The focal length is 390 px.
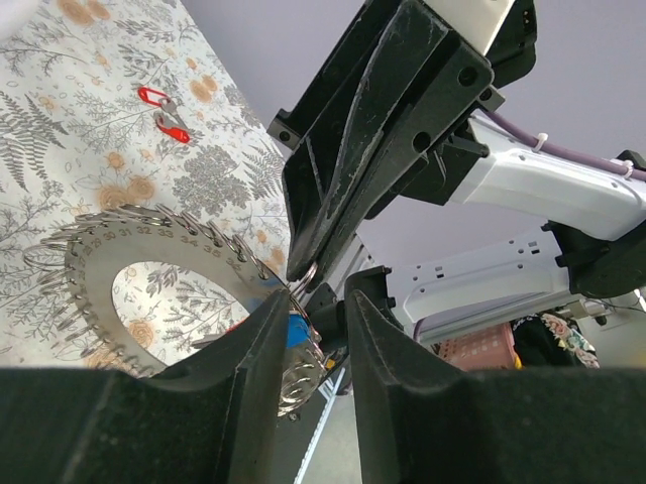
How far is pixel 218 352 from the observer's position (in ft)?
0.288

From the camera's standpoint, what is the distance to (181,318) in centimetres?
41.8

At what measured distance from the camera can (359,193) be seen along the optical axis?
16.7 centimetres

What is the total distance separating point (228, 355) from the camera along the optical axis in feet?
0.283

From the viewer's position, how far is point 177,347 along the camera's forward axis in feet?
1.310

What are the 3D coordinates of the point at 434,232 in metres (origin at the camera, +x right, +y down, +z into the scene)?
(0.222, -0.030, 0.799)

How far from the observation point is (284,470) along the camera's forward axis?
438mm

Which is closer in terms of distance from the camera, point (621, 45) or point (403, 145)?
point (403, 145)

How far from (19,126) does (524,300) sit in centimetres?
82.2

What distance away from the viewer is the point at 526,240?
0.438 meters

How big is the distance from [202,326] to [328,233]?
1.047 feet

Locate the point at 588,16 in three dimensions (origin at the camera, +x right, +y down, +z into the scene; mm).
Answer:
(370, -324, 545)

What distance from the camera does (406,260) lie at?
2.784 ft

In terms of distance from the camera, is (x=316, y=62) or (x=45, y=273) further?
(x=316, y=62)

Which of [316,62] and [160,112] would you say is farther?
[316,62]

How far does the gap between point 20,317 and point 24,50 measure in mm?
282

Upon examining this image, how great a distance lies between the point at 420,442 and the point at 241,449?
3.2 cm

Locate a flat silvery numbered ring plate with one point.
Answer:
(101, 252)

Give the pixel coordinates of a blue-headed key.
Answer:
(295, 331)
